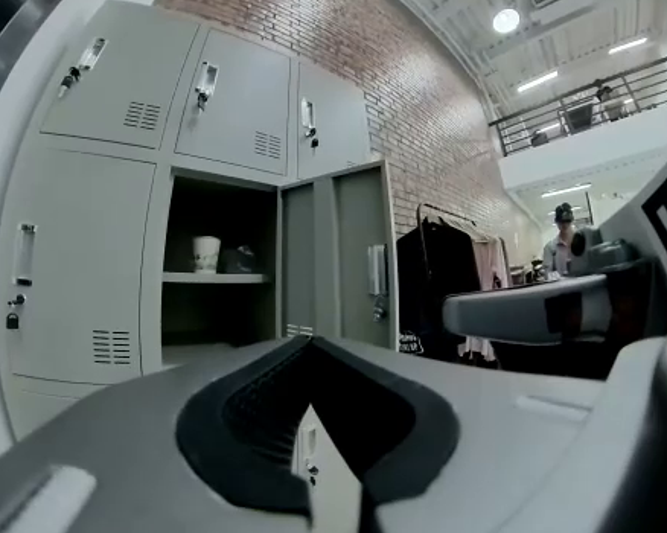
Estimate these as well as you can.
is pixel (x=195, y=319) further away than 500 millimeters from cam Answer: Yes
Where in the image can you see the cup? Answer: (x=207, y=255)
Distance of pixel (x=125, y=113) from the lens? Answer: Close to 274 millimeters.
